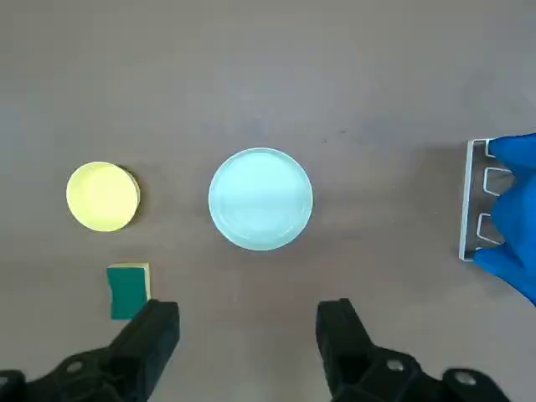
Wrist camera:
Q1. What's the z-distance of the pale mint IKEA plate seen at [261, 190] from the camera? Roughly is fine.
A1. About 23 inches

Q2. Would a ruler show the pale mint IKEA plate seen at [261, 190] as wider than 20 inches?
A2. No

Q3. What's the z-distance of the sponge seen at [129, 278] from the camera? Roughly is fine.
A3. About 23 inches

